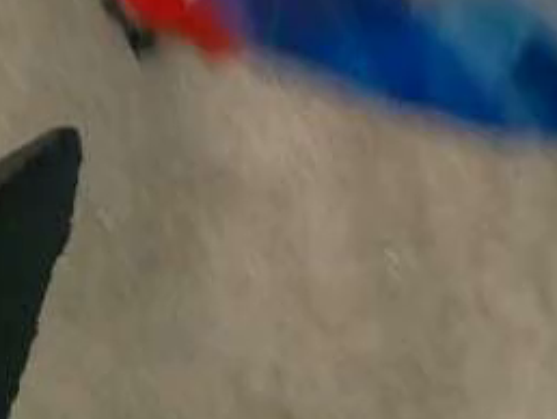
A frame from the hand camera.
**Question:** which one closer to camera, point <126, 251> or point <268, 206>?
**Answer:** Point <126, 251> and point <268, 206> differ in depth, and the closer of them is point <126, 251>.

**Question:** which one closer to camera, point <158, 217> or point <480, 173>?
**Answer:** Point <158, 217> and point <480, 173> differ in depth, and the closer of them is point <158, 217>.

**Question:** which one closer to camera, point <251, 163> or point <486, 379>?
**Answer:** Point <251, 163> and point <486, 379> differ in depth, and the closer of them is point <251, 163>.

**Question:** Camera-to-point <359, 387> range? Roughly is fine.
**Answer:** Point <359, 387> sits 520 millimetres from the camera.

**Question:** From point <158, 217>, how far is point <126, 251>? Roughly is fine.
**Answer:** The actual distance between point <158, 217> and point <126, 251> is close to 29 millimetres.

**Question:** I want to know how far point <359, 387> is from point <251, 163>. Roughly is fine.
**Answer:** Measured in 3D, the distance from point <359, 387> to point <251, 163> is 146 millimetres.

